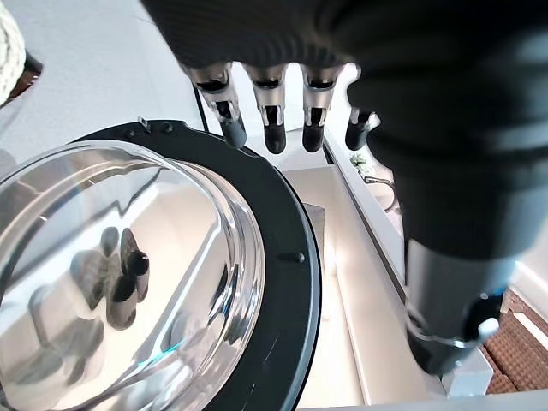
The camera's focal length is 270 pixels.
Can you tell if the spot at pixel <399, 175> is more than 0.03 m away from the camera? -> Yes
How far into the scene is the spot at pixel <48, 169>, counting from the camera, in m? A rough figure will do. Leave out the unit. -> 0.27
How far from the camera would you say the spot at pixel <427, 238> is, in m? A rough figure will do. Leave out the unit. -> 0.07
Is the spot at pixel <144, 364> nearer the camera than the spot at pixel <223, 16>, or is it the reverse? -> spot at pixel <223, 16>
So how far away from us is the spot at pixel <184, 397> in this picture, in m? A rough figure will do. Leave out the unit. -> 0.22
